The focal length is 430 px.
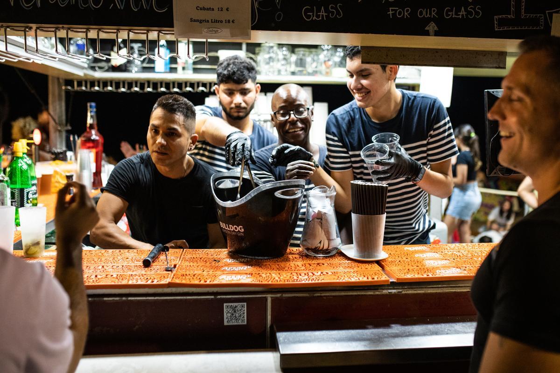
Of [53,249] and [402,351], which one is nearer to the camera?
[402,351]

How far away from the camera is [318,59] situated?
161 inches

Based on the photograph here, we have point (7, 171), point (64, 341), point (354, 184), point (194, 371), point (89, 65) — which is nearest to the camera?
point (64, 341)

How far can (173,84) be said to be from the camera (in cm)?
461

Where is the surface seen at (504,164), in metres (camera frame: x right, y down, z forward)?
(0.43, -0.04, 0.82)

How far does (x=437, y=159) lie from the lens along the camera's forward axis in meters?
2.00

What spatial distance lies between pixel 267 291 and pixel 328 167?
3.16ft

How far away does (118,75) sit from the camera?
13.0 feet

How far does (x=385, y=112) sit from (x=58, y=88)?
3483mm

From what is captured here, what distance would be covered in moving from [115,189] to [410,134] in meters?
1.38

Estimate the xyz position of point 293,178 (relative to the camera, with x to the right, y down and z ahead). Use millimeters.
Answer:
(56, -31, 1750)

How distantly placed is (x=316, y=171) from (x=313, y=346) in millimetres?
905

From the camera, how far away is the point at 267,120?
3.96 meters

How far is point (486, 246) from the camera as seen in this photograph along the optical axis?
175 centimetres

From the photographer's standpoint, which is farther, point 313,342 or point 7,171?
point 7,171

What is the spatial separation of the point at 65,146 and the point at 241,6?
3.68 meters

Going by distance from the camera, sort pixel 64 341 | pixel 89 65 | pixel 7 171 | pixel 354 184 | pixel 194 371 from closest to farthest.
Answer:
pixel 64 341 → pixel 194 371 → pixel 354 184 → pixel 7 171 → pixel 89 65

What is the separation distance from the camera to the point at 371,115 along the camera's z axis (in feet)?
6.88

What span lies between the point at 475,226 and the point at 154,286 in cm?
527

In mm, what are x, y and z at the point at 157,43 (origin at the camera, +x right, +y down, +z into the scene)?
(-415, -486, 1474)

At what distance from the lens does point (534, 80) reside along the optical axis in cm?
76

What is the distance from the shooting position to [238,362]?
1.21 metres

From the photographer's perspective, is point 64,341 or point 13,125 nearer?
point 64,341
